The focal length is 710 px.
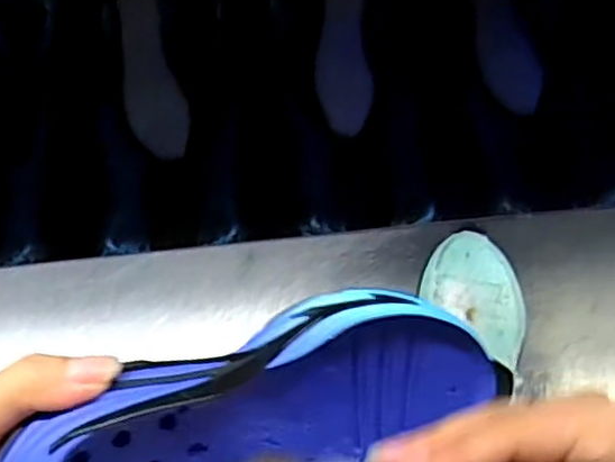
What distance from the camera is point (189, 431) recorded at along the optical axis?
0.870ft

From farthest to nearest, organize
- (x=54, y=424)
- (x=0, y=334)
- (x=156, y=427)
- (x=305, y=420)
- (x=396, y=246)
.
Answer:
(x=396, y=246) → (x=0, y=334) → (x=305, y=420) → (x=156, y=427) → (x=54, y=424)

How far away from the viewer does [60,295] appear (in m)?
0.586

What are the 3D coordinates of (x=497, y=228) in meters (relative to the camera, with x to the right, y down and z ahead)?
(0.173, -0.003, 0.655)

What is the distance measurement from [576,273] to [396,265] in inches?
6.08

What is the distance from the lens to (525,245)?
643 millimetres

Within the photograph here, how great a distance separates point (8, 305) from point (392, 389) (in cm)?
38.2

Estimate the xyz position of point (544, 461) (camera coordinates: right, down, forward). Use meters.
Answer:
(0.079, 0.077, 0.245)

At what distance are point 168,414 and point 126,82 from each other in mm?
534

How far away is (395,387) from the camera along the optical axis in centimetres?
32.5

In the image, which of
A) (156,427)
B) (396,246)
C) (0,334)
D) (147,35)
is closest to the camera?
(156,427)

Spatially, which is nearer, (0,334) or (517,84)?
(0,334)

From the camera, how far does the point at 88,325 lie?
1.893 feet

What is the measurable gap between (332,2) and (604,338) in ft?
1.412

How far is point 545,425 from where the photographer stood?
0.247m

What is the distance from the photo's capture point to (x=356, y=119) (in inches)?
29.62

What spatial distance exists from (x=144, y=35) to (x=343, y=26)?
215 mm

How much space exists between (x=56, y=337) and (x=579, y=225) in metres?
0.459

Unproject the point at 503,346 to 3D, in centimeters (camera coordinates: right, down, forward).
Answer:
(15.5, 9.1, 57.4)

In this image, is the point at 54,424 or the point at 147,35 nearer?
the point at 54,424

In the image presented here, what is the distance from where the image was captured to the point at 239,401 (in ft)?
0.893

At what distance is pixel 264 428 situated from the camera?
28.4cm

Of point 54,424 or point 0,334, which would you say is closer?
point 54,424
